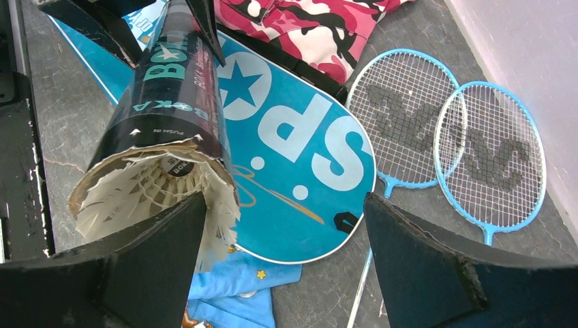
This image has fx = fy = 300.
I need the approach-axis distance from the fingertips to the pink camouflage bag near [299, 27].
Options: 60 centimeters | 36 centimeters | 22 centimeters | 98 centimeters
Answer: 36 centimeters
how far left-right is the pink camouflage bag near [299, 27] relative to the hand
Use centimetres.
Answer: right 2 centimeters
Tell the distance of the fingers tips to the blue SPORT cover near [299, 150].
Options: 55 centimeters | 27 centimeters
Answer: 27 centimeters
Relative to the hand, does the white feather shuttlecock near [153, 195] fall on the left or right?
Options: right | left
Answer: left
